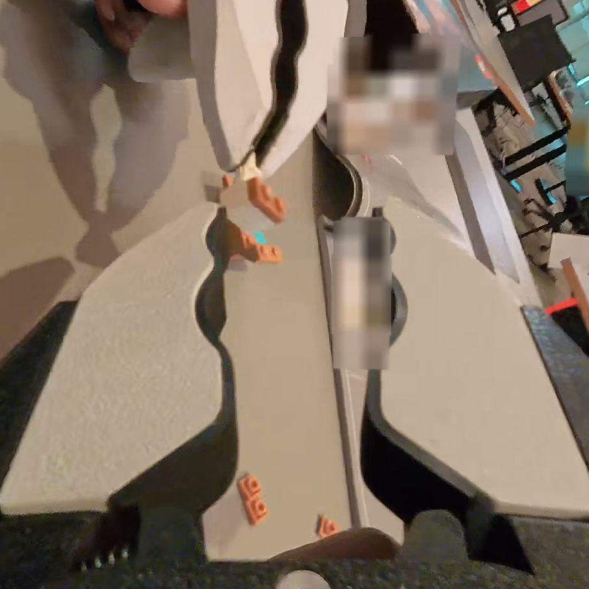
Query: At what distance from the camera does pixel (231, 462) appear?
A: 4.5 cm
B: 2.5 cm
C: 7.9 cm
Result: C
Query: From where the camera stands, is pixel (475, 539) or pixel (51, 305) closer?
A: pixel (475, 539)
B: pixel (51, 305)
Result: A
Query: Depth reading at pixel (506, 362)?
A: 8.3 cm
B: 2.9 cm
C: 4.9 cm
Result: A
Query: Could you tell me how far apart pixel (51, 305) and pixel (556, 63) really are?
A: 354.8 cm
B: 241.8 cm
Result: A
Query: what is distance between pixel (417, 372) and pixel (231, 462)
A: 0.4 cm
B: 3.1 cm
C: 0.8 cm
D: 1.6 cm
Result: B
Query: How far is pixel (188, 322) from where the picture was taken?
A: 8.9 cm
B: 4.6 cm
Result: A
